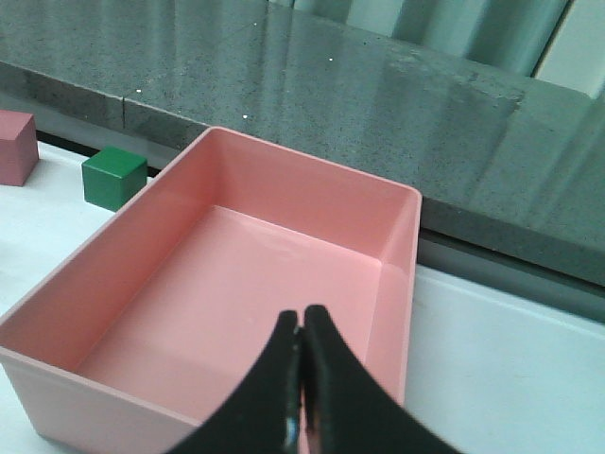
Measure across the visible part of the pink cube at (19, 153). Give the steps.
Physical size: about 8.0 cm
Opposite edges: (19, 113), (19, 185)
Apparent size = 185 - 113 = 72 px
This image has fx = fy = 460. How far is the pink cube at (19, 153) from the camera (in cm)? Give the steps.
Distance from the camera = focal length * physical size / apparent size = 460 * 8.0 / 72 = 51.1 cm
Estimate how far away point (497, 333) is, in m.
0.493
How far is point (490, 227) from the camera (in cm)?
50.3
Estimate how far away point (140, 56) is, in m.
0.634
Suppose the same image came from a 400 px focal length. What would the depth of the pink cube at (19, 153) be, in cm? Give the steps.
Distance from the camera = focal length * physical size / apparent size = 400 * 8.0 / 72 = 44.4 cm
